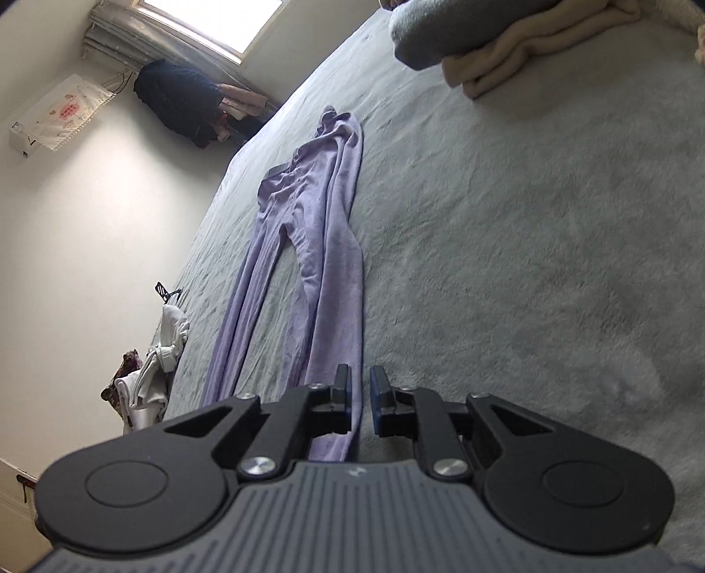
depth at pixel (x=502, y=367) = 120 millimeters
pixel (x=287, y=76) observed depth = 2255 millimeters
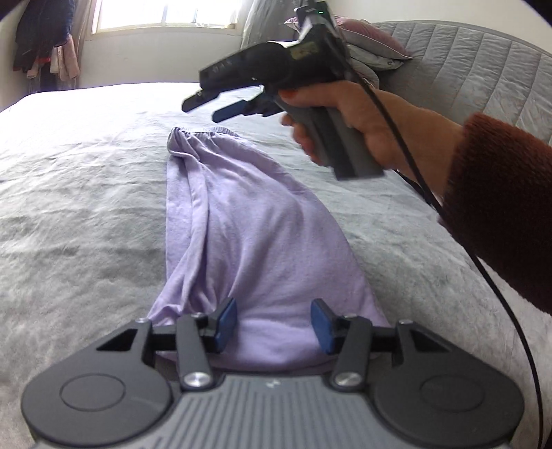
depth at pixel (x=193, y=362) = 67 millimeters
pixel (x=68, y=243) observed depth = 172 millimeters
